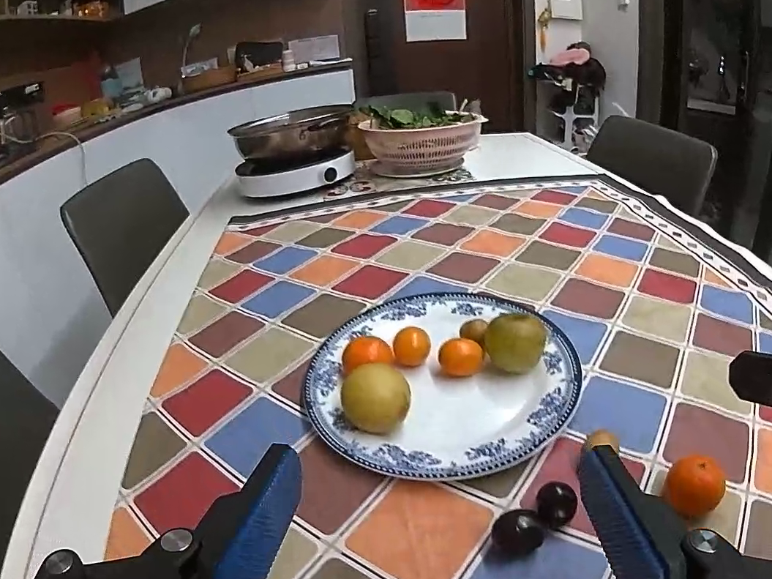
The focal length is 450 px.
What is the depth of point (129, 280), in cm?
71.1
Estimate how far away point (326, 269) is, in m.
0.535
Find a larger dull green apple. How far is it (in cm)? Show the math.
Location: (374, 392)
Edge pixels: (375, 362), (375, 433)
Span in pixels = 433 - 362 = 71 px
Physical span: about 4.8 cm
Distance from the camera = focal length * physical span / span in pixels = 450 * 4.8 / 71 = 30.4 cm
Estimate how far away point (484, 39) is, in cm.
208.3
